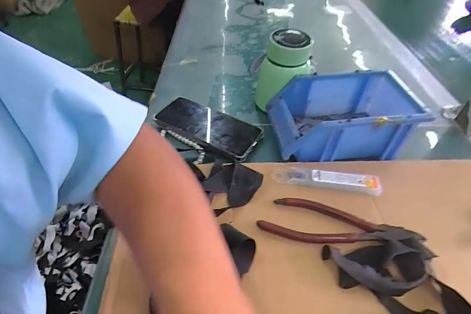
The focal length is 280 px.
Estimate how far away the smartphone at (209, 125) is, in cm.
43.5
